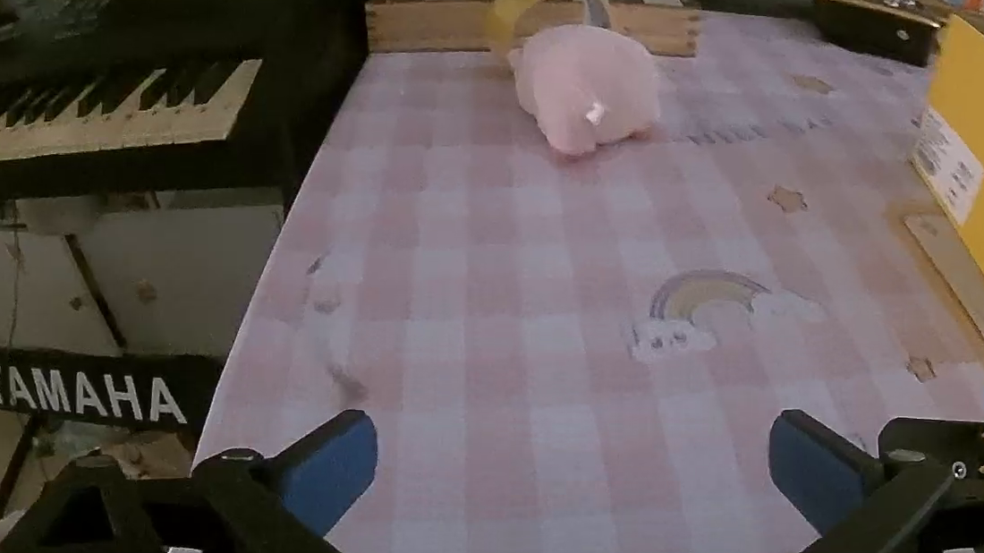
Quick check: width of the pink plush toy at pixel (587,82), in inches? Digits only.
3.4
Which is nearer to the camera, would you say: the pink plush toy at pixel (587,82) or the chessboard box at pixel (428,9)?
pink plush toy
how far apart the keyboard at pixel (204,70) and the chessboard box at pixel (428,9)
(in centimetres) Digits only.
19.5
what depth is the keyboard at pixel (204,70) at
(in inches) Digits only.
18.7
